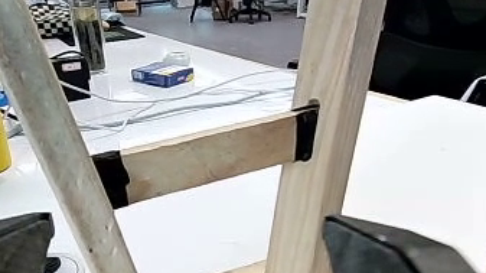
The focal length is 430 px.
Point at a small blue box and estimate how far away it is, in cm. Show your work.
Position in the image: (159, 74)
Edge pixels: (133, 70), (191, 79)
Size in the image = sqrt((191 - 133)^2 + (79 - 70)^2) = 59 px
Physical size: about 12.0 cm
Depth = focal length * physical size / size in the image = 430 * 12.0 / 59 = 87.5 cm
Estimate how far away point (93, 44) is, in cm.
92.6
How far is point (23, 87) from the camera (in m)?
0.158
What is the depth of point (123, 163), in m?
0.192
